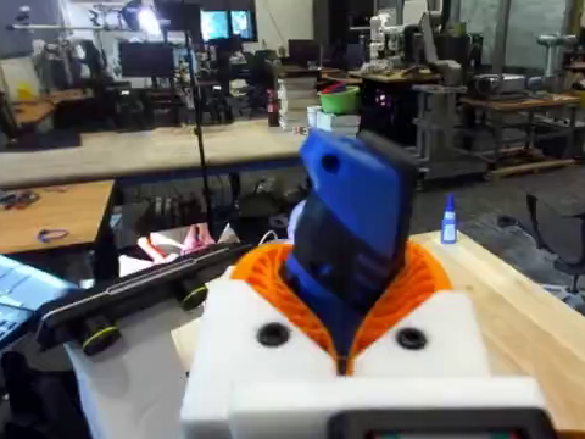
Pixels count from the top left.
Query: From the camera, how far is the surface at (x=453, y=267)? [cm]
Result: 88 centimeters
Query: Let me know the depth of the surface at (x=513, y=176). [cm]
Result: 385 centimeters
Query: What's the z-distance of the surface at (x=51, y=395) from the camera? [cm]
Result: 25 centimeters
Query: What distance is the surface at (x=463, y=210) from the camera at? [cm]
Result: 315 centimeters
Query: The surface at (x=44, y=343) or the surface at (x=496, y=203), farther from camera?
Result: the surface at (x=496, y=203)
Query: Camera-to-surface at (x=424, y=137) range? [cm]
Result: 376 centimeters
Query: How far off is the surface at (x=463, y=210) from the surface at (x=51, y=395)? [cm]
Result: 321 centimeters
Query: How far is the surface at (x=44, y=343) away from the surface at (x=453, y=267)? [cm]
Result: 78 centimeters
